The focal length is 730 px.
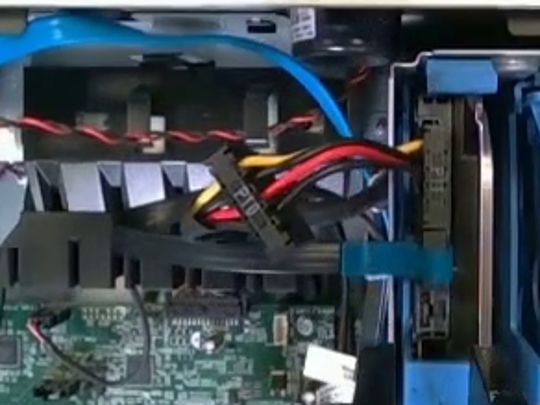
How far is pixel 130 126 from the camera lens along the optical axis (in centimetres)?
23.6

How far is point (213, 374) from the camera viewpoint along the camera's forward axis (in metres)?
0.329

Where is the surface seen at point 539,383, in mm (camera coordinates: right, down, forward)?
(66, 45, 173)

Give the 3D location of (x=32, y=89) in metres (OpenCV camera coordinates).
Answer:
(-0.075, -0.037, 0.246)

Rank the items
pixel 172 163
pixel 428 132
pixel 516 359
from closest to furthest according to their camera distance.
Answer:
pixel 428 132 < pixel 516 359 < pixel 172 163

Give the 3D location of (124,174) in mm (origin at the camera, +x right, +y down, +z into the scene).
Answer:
(-46, -9, 245)

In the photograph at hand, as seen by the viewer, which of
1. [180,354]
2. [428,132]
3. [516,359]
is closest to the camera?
[428,132]

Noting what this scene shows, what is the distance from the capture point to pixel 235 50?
0.704 ft

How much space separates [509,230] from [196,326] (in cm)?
16.3

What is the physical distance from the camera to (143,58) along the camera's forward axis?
9.03 inches

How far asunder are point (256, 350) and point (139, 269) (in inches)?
3.57

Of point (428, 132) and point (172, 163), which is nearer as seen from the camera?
point (428, 132)

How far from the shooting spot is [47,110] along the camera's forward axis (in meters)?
0.246

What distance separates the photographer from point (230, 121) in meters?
0.231

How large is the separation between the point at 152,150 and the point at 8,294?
0.143m

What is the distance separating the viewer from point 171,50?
212 mm

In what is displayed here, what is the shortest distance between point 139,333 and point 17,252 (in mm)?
87

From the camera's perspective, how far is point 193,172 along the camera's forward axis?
24.1cm

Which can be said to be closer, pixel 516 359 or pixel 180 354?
pixel 516 359

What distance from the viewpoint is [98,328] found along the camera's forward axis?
0.336 meters

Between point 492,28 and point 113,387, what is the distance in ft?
0.784

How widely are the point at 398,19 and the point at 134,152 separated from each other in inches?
3.95

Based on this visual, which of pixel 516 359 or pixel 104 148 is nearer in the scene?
pixel 516 359
